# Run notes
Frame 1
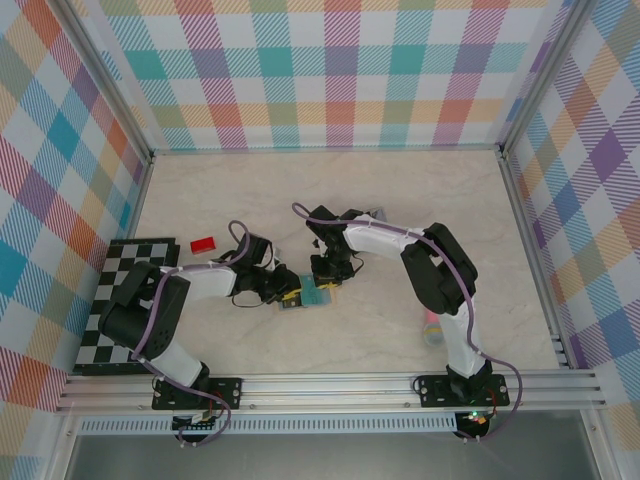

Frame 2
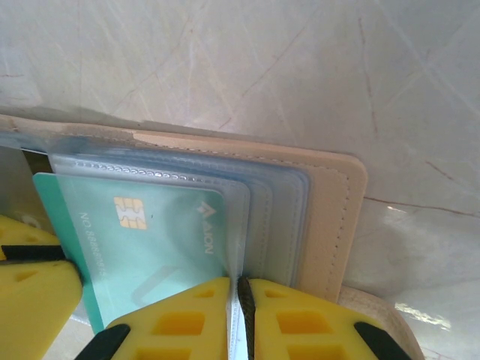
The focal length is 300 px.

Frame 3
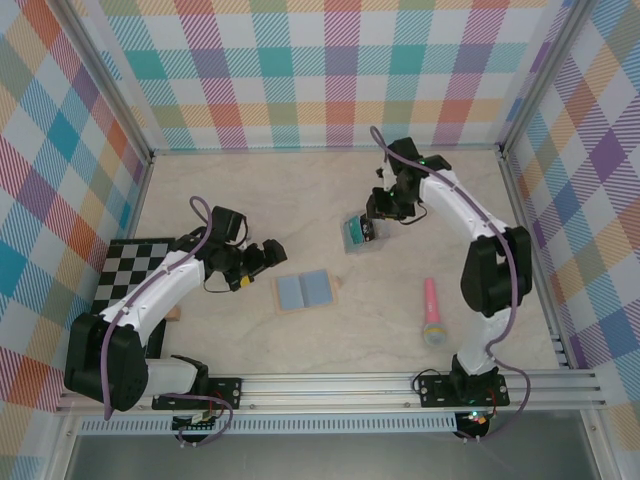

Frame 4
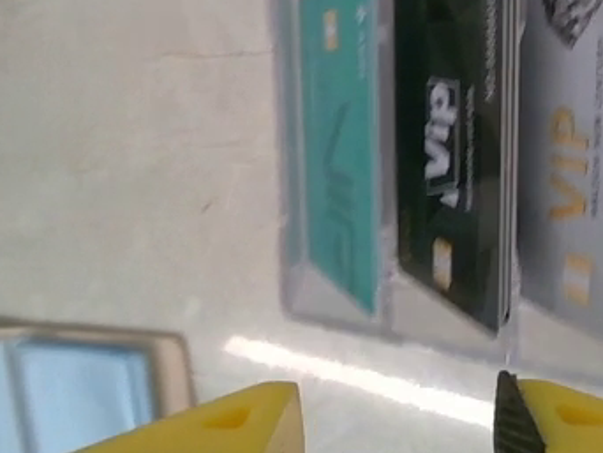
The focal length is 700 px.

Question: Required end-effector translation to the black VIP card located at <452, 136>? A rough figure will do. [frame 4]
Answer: Right by 13 mm, up by 5 mm, forward by 80 mm

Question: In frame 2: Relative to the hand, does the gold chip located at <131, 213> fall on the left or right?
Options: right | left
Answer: left

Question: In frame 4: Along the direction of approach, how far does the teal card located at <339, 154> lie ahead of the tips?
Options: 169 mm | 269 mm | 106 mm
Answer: 106 mm

